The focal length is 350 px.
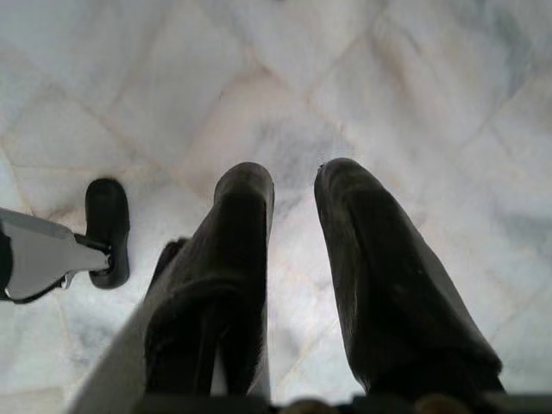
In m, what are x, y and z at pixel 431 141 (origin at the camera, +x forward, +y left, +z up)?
(0.643, -0.294, 0.105)

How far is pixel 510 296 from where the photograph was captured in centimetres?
68.7

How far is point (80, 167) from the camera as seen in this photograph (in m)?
0.608

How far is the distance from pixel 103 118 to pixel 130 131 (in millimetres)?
51

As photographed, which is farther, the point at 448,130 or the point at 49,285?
the point at 448,130

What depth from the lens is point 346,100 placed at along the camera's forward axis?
625 millimetres

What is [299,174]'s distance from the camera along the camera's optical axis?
633mm

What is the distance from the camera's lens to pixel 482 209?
0.664m

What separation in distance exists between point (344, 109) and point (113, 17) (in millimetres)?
423

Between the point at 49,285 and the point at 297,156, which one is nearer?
the point at 49,285

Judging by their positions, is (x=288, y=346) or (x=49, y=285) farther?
(x=288, y=346)

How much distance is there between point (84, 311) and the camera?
24.97 inches

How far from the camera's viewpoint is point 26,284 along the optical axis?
36.1 cm

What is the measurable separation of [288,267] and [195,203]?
0.208 meters

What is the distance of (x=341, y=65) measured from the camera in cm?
61.8

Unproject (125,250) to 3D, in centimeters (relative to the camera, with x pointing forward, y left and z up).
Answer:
(60.9, 25.8, -9.1)

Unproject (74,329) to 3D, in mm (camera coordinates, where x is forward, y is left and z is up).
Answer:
(637, 364, -240)

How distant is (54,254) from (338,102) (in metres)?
0.492

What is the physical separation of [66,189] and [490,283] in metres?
0.815

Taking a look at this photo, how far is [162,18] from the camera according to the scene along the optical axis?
592 mm

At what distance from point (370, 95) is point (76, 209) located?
56.1cm
